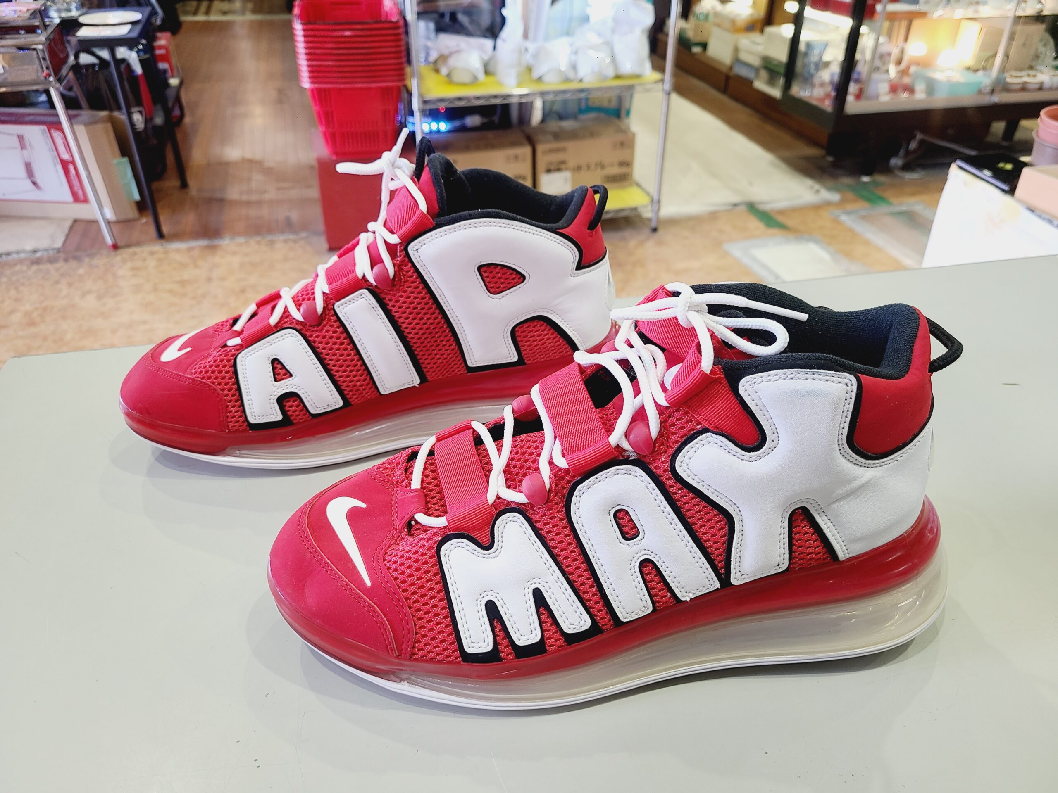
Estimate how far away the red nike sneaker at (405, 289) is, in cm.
47.4
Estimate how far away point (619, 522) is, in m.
0.278
